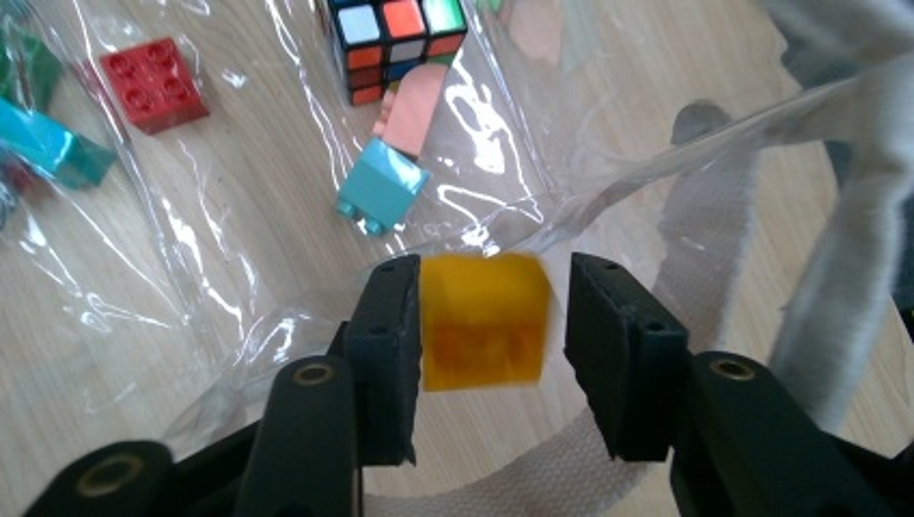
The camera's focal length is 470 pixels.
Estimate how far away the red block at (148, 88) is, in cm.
20.0
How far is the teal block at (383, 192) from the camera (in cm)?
21.8
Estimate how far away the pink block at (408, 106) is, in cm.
23.0
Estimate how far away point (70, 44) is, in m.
0.22
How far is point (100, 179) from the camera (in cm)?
21.9
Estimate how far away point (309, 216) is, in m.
0.24
